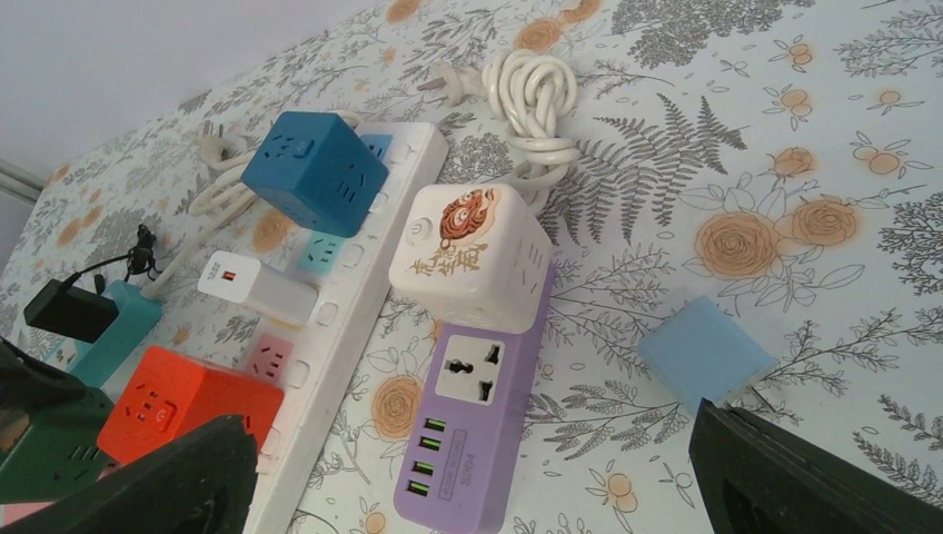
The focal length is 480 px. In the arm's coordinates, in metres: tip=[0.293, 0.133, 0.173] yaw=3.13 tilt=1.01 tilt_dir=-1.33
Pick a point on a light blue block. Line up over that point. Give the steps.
Light blue block: at (702, 355)
Spot straight below the gripper: (619, 500)
Offset right in the image ≈ 0.048 m
Offset up in the image ≈ 0.057 m
Image right, in the arm's axes = (cos(yaw), sin(yaw)) = (cos(3.13), sin(3.13)) = (-1.000, 0.012)
Image up, in the arm's axes = (-sin(yaw), cos(yaw)) = (-0.012, -1.000)
Move = offset right × image right + offset up × image up = 0.048 × (-1.000, 0.012) + 0.057 × (-0.012, -1.000) = (-0.049, -0.056) m
Goal = tip + move = (0.293, 0.133) + (-0.049, -0.056) = (0.244, 0.077) m
Distance to move = √((-0.049)² + (-0.056)²) = 0.074 m
Lined up to begin with (within 0.02 m)? 0.074 ≥ 0.02, so no
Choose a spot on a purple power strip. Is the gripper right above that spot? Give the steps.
Purple power strip: at (453, 484)
Spot straight below the gripper: (619, 500)
Offset right in the image ≈ -0.073 m
Offset up in the image ≈ 0.007 m
Image right, in the arm's axes = (cos(yaw), sin(yaw)) = (cos(3.13), sin(3.13)) = (-1.000, 0.012)
Image up, in the arm's axes = (-sin(yaw), cos(yaw)) = (-0.012, -1.000)
Move = offset right × image right + offset up × image up = -0.073 × (-1.000, 0.012) + 0.007 × (-0.012, -1.000) = (0.073, -0.008) m
Goal = tip + move = (0.293, 0.133) + (0.073, -0.008) = (0.366, 0.125) m
Distance to move = √(0.073² + (-0.008)²) = 0.073 m
Lined up (within 0.02 m)? 0.073 ≥ 0.02, so no
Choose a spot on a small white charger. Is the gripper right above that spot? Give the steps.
Small white charger: at (240, 280)
Spot straight below the gripper: (619, 500)
Offset right in the image ≈ -0.189 m
Offset up in the image ≈ 0.118 m
Image right, in the arm's axes = (cos(yaw), sin(yaw)) = (cos(3.13), sin(3.13)) = (-1.000, 0.012)
Image up, in the arm's axes = (-sin(yaw), cos(yaw)) = (-0.012, -1.000)
Move = offset right × image right + offset up × image up = -0.189 × (-1.000, 0.012) + 0.118 × (-0.012, -1.000) = (0.188, -0.120) m
Goal = tip + move = (0.293, 0.133) + (0.188, -0.120) = (0.481, 0.013) m
Distance to move = √(0.188² + (-0.120)²) = 0.223 m
Lined up (within 0.02 m)? 0.223 ≥ 0.02, so no
